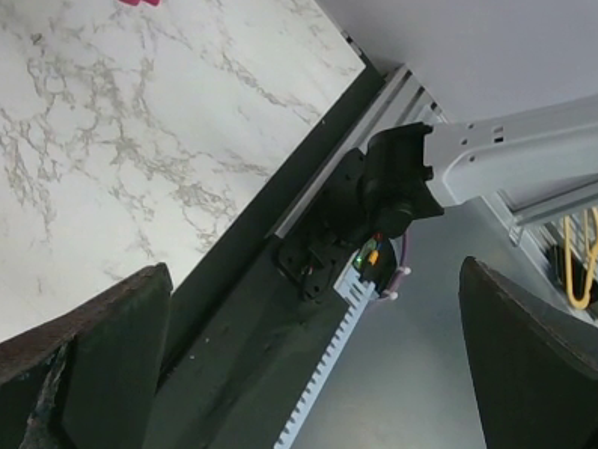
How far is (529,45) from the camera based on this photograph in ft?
2.424

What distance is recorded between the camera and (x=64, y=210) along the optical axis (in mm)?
463

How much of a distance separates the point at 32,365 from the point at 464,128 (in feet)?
1.574

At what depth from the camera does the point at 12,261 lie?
42.9 cm

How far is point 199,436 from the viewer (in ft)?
1.551

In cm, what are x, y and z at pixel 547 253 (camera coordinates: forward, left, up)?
(91.9, -39.2, -4.6)

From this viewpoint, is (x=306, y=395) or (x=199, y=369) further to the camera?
(x=306, y=395)

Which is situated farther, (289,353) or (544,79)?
(544,79)

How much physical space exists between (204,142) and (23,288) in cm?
21.6

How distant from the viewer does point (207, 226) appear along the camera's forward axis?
1.782 ft

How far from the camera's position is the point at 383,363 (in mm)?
623

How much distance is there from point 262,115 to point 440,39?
30.9 cm

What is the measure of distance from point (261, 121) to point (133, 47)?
148 mm

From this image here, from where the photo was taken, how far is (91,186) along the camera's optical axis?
0.484 meters

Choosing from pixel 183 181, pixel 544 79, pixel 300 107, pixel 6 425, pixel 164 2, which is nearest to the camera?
pixel 6 425

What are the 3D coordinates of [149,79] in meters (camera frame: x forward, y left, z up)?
(0.552, 0.139, 0.136)

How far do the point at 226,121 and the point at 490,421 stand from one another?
19.96 inches

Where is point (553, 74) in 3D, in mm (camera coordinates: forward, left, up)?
(750, -332, 196)

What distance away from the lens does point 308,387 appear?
0.553m

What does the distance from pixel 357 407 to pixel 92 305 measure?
50.4cm

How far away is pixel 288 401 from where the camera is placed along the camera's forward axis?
0.534m

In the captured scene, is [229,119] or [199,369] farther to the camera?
[229,119]

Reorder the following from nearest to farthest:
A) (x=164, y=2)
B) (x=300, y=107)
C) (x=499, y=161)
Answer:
1. (x=499, y=161)
2. (x=164, y=2)
3. (x=300, y=107)
